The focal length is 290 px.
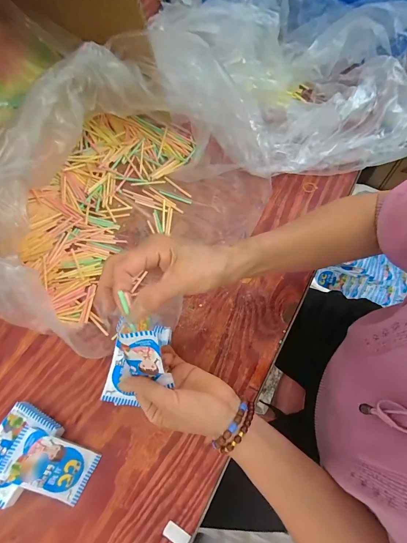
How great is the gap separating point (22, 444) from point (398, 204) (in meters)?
0.521

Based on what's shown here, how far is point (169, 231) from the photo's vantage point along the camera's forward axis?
504 mm

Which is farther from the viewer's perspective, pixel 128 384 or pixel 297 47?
pixel 297 47

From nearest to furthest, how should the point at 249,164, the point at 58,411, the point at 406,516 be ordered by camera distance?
the point at 406,516 → the point at 58,411 → the point at 249,164

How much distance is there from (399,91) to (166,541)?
725 mm

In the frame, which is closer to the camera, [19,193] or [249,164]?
[19,193]

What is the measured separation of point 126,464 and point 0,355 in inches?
9.89

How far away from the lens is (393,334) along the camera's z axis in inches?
9.52

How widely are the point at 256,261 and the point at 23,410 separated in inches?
14.34

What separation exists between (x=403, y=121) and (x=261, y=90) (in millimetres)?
234

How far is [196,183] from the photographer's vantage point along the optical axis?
522 mm

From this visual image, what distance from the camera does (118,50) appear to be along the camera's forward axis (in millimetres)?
461

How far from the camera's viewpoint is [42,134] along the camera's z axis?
0.388 metres

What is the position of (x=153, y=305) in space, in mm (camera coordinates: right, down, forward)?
(-43, 32, 259)

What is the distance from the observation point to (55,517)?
0.362 m

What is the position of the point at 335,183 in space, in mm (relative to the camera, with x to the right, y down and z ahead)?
(233, -150, 512)

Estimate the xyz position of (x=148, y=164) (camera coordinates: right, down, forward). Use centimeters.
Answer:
(-9.7, -19.0, 55.8)

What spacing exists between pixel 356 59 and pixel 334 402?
578 millimetres

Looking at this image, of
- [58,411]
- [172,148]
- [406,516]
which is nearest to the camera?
[406,516]

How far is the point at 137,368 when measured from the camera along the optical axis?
0.295 meters

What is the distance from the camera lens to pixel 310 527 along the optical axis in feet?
0.806

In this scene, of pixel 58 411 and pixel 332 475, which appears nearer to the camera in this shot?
pixel 332 475

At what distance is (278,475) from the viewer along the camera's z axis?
0.881 feet
